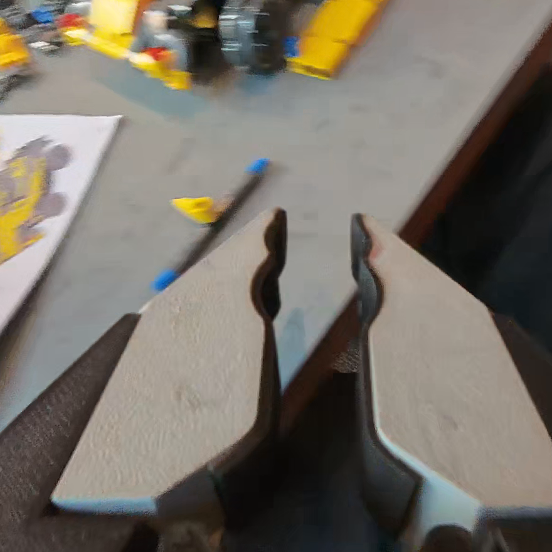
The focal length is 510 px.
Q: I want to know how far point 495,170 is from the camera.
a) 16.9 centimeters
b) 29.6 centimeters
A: b
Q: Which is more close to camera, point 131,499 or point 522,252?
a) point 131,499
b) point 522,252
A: a
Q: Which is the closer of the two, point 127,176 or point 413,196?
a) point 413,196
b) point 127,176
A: a
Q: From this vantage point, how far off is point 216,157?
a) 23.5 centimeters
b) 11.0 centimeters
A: a
